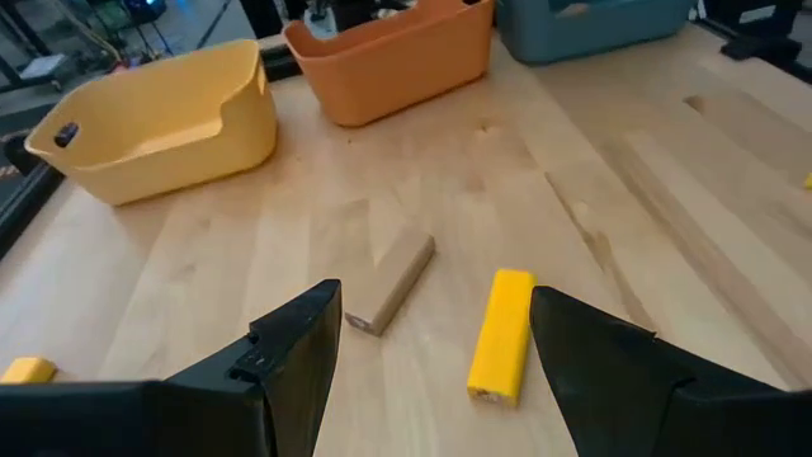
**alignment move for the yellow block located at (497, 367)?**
right 3.4 cm, down 8.0 cm

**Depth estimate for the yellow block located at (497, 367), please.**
20.8 cm

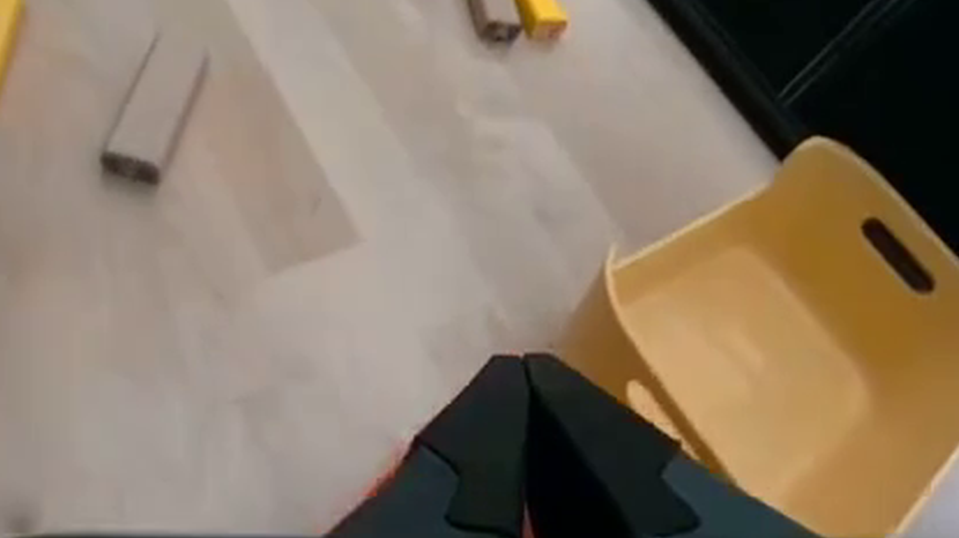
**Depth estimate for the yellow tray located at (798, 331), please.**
40.8 cm

